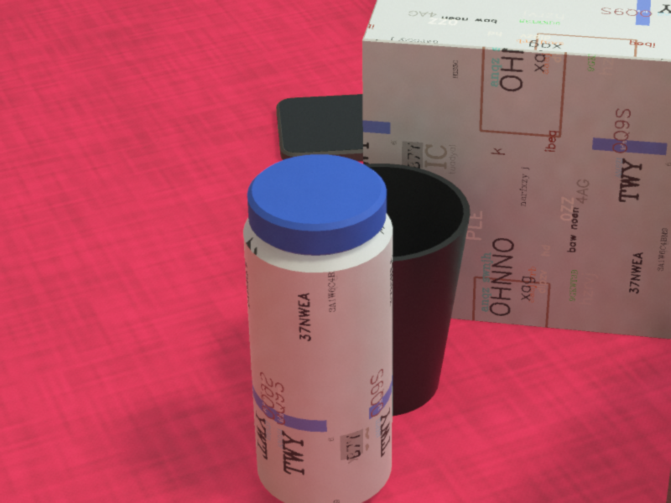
Q1. Give me the depth of the jar located at (320, 329).
A1. about 65.3 centimeters

Q2. Given 50 centimeters, is pixel (593, 16) nearer the camera than that?
A2. no

Q3. State how much farther from the camera pixel (226, 98) is than pixel (364, 324).
A3. about 36.7 centimeters

Q4. How far is it from pixel (248, 381) over to the jar located at (320, 329)?
A4. about 14.8 centimeters

Q5. Tell me the distance from the camera to pixel (223, 308).
A5. about 84.4 centimeters

Q6. How far does pixel (248, 381) lie from the point of view of this shot?
A6. about 79.4 centimeters

Q7. Could you check if pixel (263, 401) is closer to the camera than 100 centimeters?
A7. yes

Q8. How far would I have to move to get from pixel (593, 16) to pixel (226, 98) in a straight line?
A8. about 32.4 centimeters

